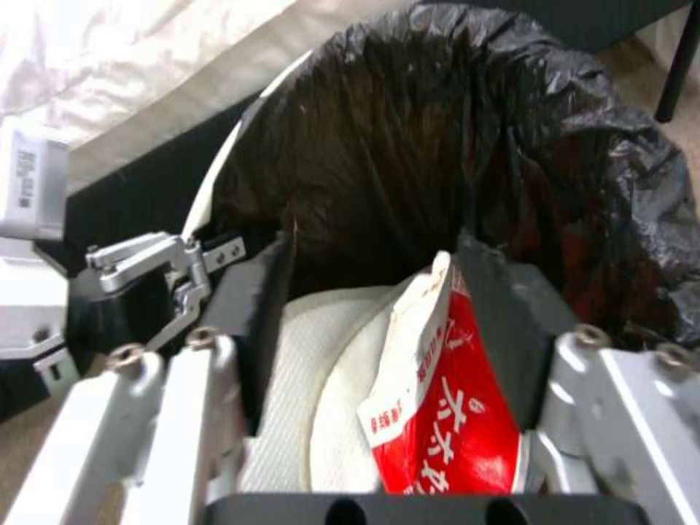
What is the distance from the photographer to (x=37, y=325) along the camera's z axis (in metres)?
0.17

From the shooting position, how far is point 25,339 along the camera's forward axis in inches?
6.66

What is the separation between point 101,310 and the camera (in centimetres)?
19.4

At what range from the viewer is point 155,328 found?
222 millimetres

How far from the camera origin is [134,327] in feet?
0.67

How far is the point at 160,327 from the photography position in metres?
0.23
